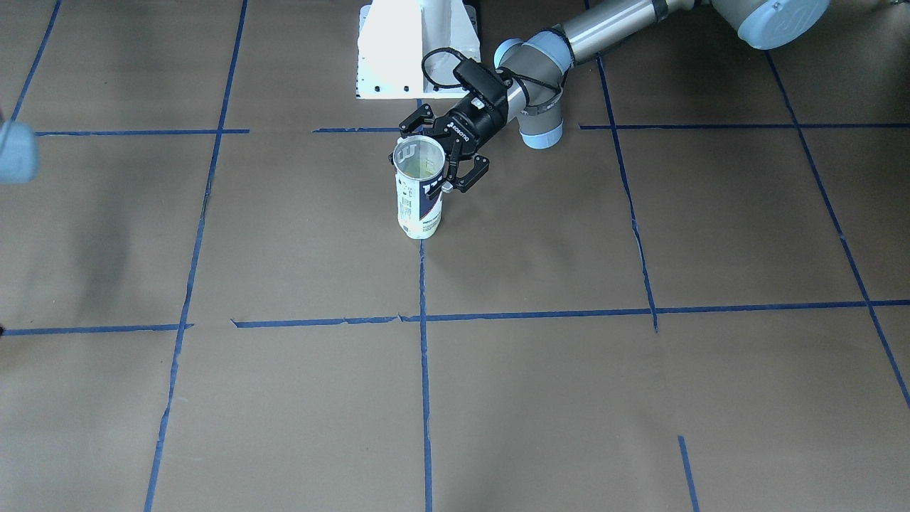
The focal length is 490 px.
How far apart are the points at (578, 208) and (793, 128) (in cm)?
52.9
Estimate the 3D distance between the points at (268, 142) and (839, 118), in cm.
120.6
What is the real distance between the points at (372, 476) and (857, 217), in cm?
102.2
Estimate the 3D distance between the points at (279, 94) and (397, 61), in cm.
25.6
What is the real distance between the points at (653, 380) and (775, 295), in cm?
29.1
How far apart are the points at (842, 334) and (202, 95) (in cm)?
128.9
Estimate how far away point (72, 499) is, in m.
0.700
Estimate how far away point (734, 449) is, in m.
0.767
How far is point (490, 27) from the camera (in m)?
1.120
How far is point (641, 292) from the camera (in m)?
0.872
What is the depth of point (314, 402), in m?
0.771
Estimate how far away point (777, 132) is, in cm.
102.7
